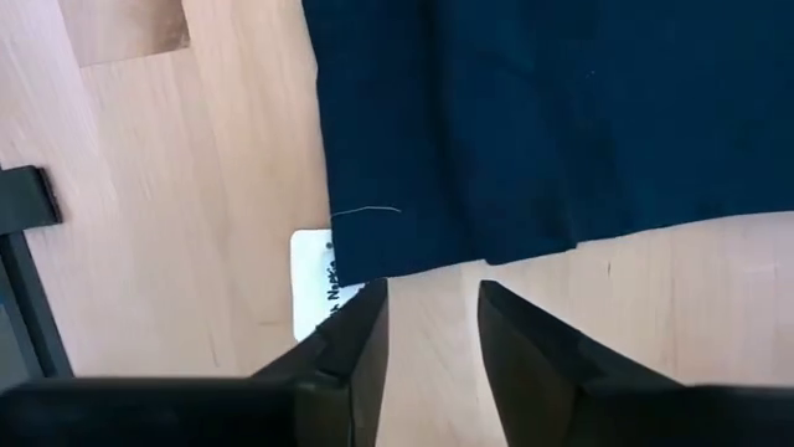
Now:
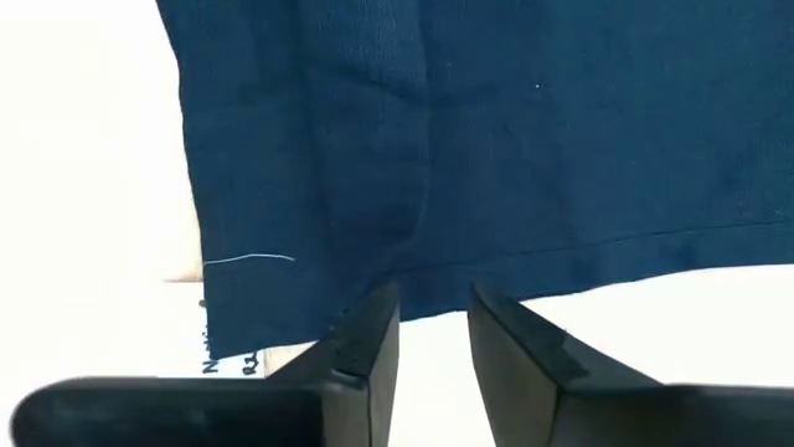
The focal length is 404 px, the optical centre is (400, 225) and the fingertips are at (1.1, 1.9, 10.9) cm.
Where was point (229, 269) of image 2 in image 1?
[350, 219]
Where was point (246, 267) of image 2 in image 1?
[362, 217]
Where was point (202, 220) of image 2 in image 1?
[330, 176]
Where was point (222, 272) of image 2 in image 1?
[345, 221]
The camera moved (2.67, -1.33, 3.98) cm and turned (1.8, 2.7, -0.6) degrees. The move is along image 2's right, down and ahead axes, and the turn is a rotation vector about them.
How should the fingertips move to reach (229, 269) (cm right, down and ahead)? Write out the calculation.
In image 1: (350, 219)
Lens distortion: small
Corrected for the turn = (350, 219) rotated by (-1.8, -2.7, 0.6) degrees = (331, 231)
Shift in x = 331 - 229 = 102 px
Pixels from centre = 331 - 400 = -69 px
Depth = (focal length * move right - pixels from centre * move ahead) / shift = (404 * 2.67 - (-69) * 3.98) / 102 = (1078.68 - (-274.62)) / 102 = 1353.3 / 102 = 13.3 cm
Right of the camera = (x - centre x) * depth / focal length = (229 - 400) * 13.3 / 404 = -5.6 cm
Down from the camera = (y - centre y) * depth / focal length = (269 - 225) * 13.3 / 404 = 1.4 cm
Offset = (right, down, depth) - fingertips = (-5.6, 1.4, 13.3) - (1.1, 1.9, 10.9) = (-6.7, -0.5, 2.4) cm
Between the fingers? no
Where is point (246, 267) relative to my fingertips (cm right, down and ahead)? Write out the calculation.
In image 1: (362, 217)
Lens distortion: small
Corrected for the turn = (362, 217) rotated by (-1.8, -2.7, 0.6) degrees = (343, 229)
Shift in x = 343 - 246 = 97 px
Pixels from centre = 343 - 400 = -57 px
Depth = (focal length * move right - pixels from centre * move ahead) / shift = (404 * 2.67 - (-57) * 3.98) / 97 = (1078.68 - (-226.86)) / 97 = 1305.54 / 97 = 13.5 cm
Right of the camera = (x - centre x) * depth / focal length = (246 - 400) * 13.5 / 404 = -5.1 cm
Down from the camera = (y - centre y) * depth / focal length = (267 - 225) * 13.5 / 404 = 1.4 cm
Offset = (right, down, depth) - fingertips = (-5.1, 1.4, 13.5) - (1.1, 1.9, 10.9) = (-6.2, -0.5, 2.6) cm
Between the fingers? no
